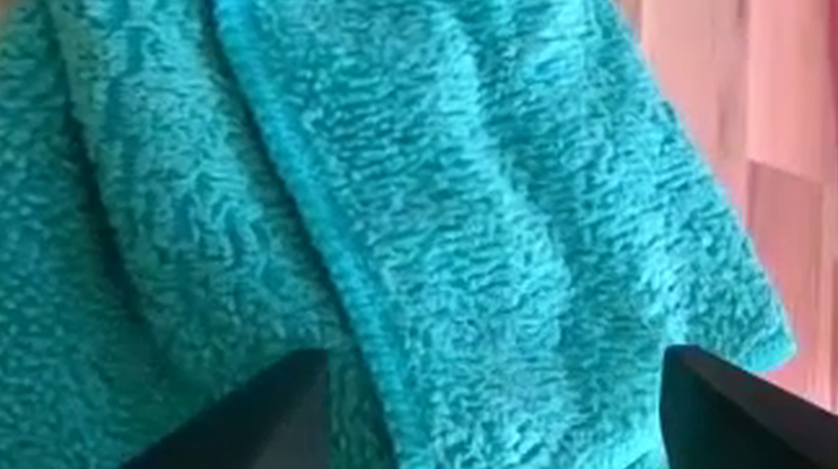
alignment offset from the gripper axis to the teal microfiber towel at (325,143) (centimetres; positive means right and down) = [-2.3, -2.6]
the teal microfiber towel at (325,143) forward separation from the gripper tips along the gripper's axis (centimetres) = 2.0
